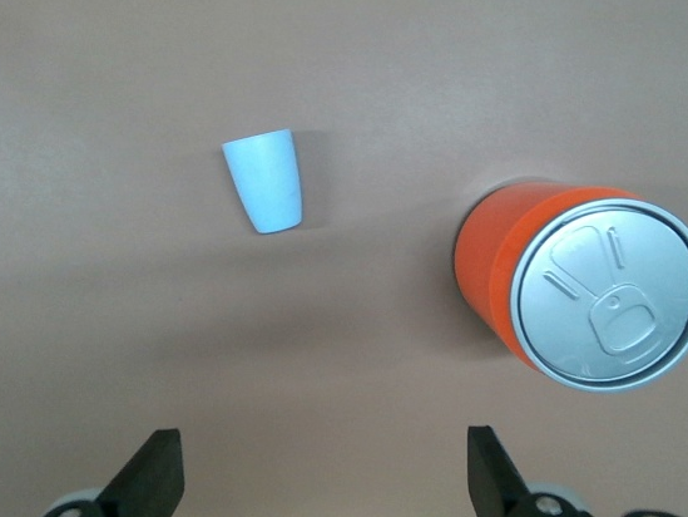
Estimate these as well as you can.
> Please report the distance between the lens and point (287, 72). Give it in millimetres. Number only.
571
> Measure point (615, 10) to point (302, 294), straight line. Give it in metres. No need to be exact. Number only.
0.50
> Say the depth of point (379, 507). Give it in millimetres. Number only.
666
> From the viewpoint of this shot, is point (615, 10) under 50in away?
Yep
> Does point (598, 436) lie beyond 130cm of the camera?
Nope
